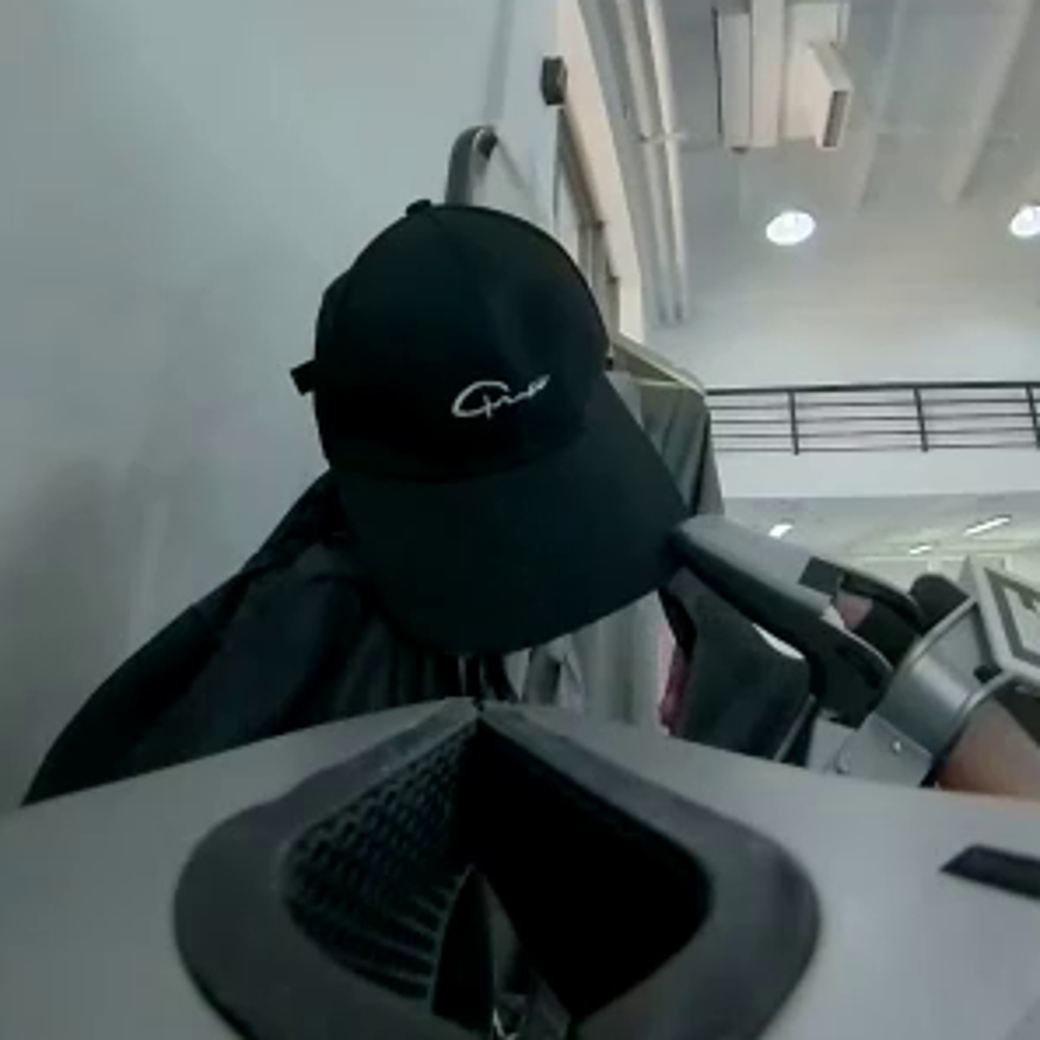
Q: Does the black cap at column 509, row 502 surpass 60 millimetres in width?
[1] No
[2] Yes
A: [2]
